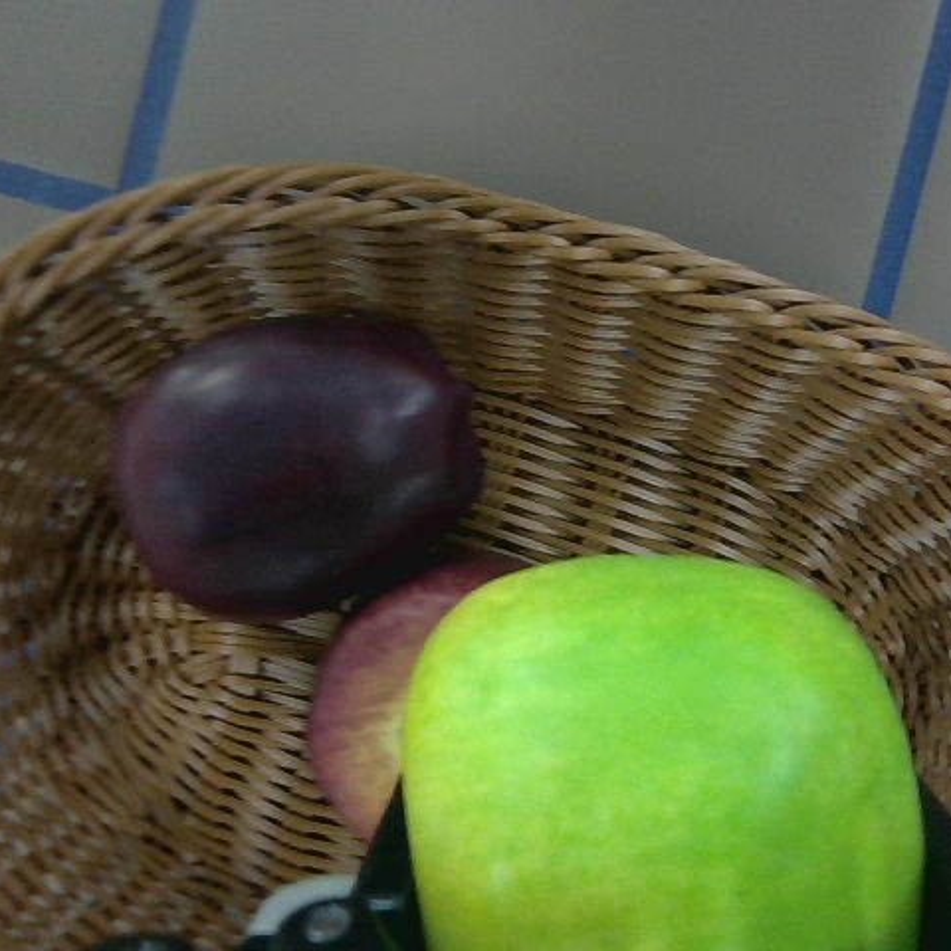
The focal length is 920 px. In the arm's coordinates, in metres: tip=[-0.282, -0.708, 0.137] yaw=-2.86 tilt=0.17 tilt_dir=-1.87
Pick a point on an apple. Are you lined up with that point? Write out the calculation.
Apple: at (654, 743)
Going straight down, the gripper lands at: (654, 807)
Gap right in the image ≈ -0.007 m
Gap up in the image ≈ 0.022 m
Image right, in the arm's axes = (cos(yaw), sin(yaw)) = (cos(-2.86), sin(-2.86)) = (-0.961, -0.278)
Image up, in the arm's axes = (-sin(yaw), cos(yaw)) = (0.278, -0.961)
Move = gap right × image right + gap up × image up = -0.007 × (-0.961, -0.278) + 0.022 × (0.278, -0.961) = (0.013, -0.019) m
New position = tip + move = (-0.282, -0.708) + (0.013, -0.019) = (-0.269, -0.727) m
Length of the move = √(0.013² + (-0.019)²) = 0.023 m
Lined up (within 0.02 m)? 0.023 ≥ 0.02, so no
